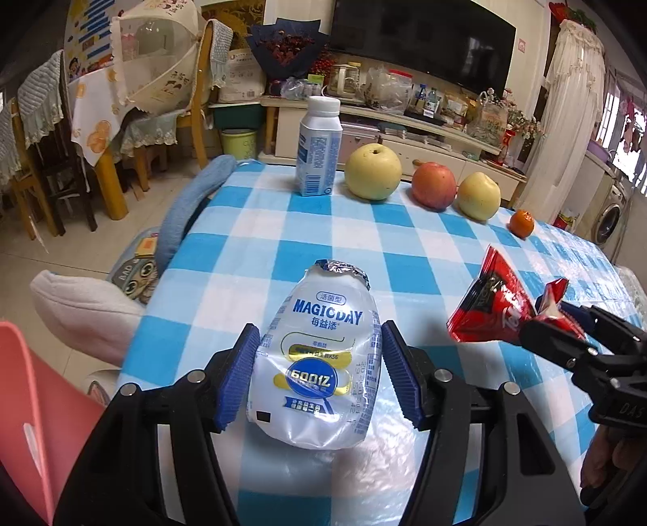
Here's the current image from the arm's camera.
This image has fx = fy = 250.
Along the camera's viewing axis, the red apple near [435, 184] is 0.323 m out.
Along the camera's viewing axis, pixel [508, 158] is 1.233 m out.
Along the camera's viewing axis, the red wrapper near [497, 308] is 0.120 m out.
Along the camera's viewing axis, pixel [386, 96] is 1.022 m out.
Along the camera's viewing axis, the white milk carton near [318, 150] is 0.285 m out.
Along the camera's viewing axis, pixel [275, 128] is 1.165 m out.
